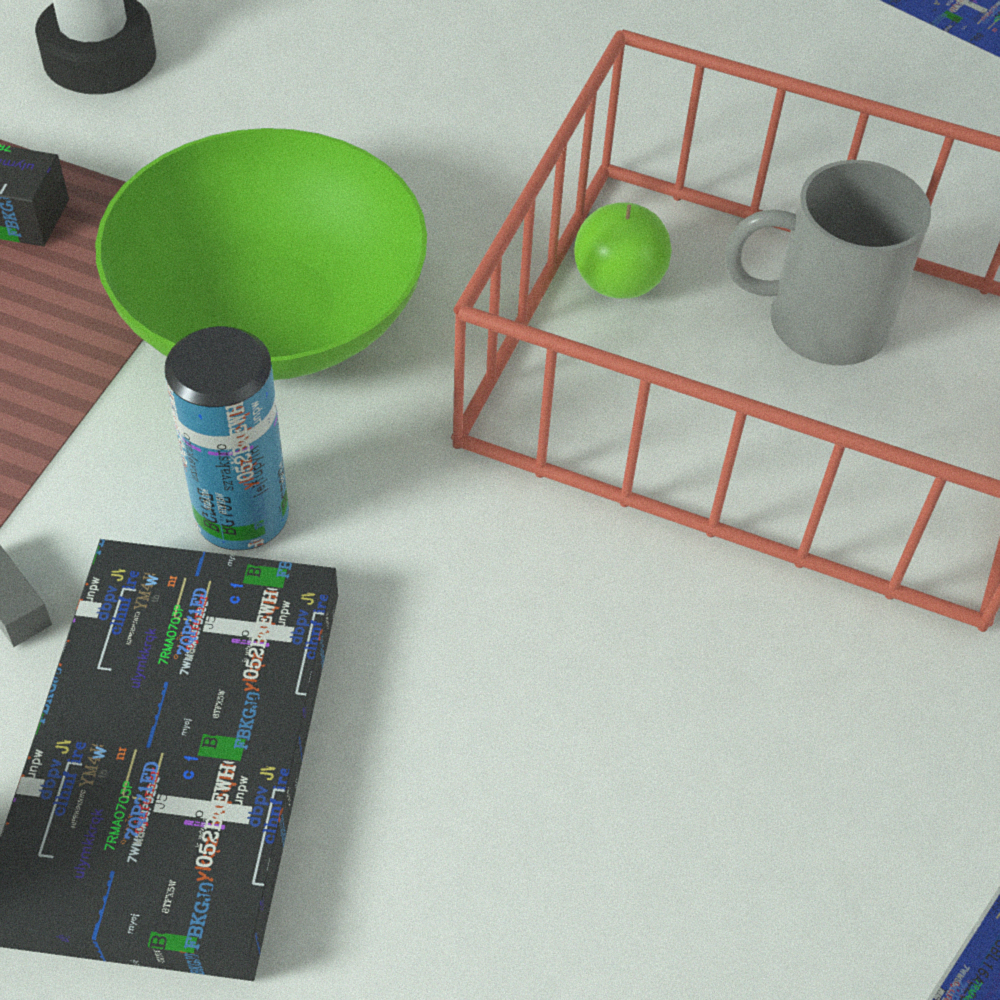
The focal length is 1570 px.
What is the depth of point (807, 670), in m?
0.846
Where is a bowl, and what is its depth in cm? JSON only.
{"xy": [264, 245], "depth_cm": 100.7}
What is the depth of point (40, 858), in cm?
73.5
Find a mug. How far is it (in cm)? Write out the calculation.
Location: (835, 276)
Edge pixels: (771, 318), (924, 194)
Span in the image = √((924 − 771)² + (318 − 194)²) = 197 px
True span ≈ 11.9 cm
Distance = focal length × true span ÷ span in the image = 1570 × 11.9 ÷ 197 = 94.8 cm
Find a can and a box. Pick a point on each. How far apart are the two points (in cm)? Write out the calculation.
Can: pixel (229, 435), depth ≈ 79.0 cm
Box: pixel (167, 761), depth ≈ 76.7 cm
Offset across the image ≈ 16.2 cm
Depth offset = 79.0 − 76.7 = 2.3 cm
Total distance = √(offset across the image² + depth offset²) = √(16.2² + 2.3²) = 16.4 cm
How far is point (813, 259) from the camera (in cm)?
92.0
